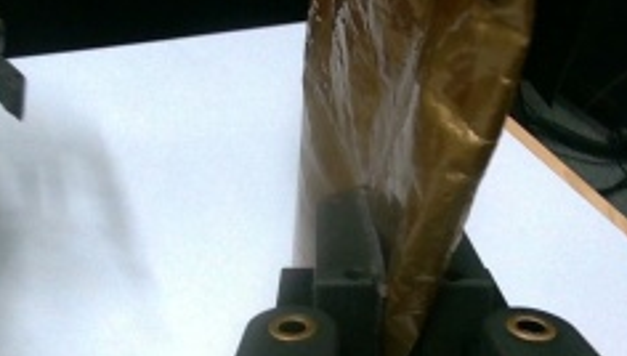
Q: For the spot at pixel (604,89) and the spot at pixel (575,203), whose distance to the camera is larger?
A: the spot at pixel (604,89)
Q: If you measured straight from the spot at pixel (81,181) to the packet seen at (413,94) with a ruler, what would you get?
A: 44.8 cm
